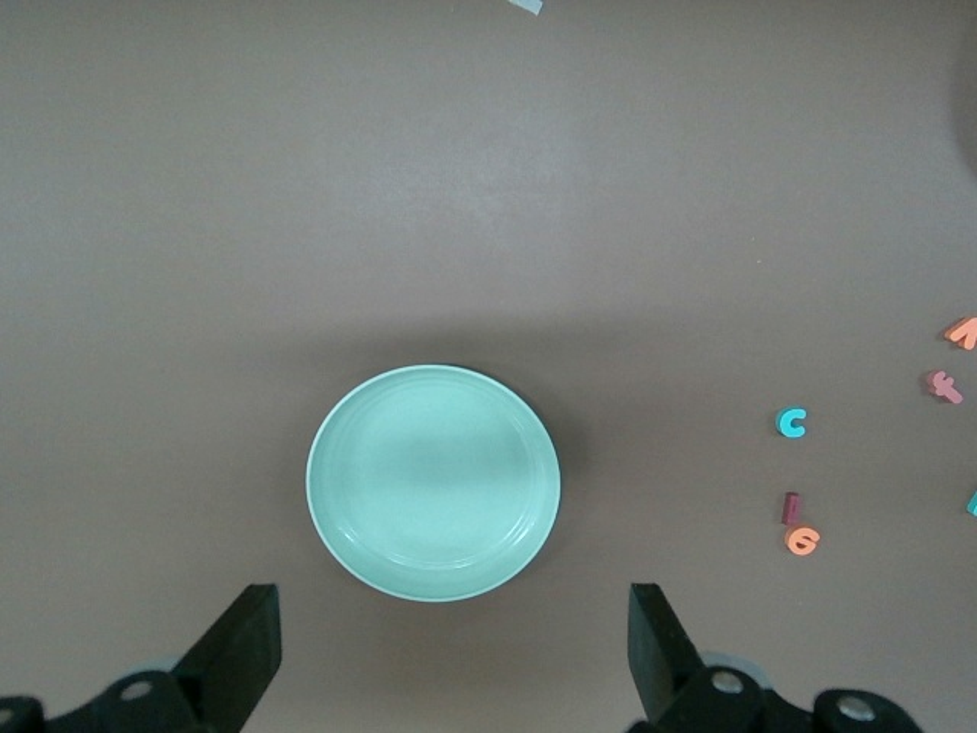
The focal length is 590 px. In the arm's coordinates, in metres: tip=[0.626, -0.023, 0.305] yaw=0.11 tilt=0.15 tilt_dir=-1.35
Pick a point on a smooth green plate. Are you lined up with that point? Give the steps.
Smooth green plate: pixel (432, 477)
Going straight down, the gripper lands at: (472, 369)
Offset right in the image ≈ -0.035 m
Offset up in the image ≈ -0.094 m
Image right, in the arm's axes = (cos(yaw), sin(yaw)) = (cos(0.11), sin(0.11)) = (0.994, 0.110)
Image up, in the arm's axes = (-sin(yaw), cos(yaw)) = (-0.110, 0.994)
Move = offset right · image right + offset up · image up = -0.035 · (0.994, 0.110) + (-0.094) · (-0.110, 0.994) = (-0.024, -0.097) m
Target = tip + move = (0.626, -0.023) + (-0.024, -0.097) = (0.602, -0.120) m
Length of the move = √((-0.024)² + (-0.097)²) = 0.100 m
Lined up (within 0.02 m)? 0.100 ≥ 0.02, so no
